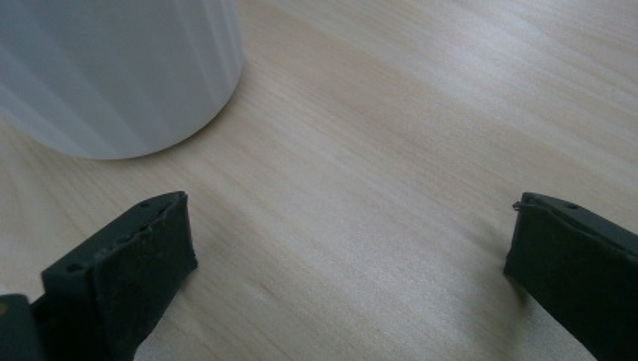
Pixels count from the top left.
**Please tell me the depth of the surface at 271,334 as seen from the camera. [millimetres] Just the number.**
88

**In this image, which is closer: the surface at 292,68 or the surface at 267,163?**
surface at 267,163

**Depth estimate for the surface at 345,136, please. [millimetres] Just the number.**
118

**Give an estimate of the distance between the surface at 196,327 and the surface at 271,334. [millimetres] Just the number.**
21

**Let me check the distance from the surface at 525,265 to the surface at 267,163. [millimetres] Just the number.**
80

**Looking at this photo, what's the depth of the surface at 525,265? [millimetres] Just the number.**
78

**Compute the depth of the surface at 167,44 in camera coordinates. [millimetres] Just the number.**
84

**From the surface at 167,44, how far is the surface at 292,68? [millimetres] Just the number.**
57

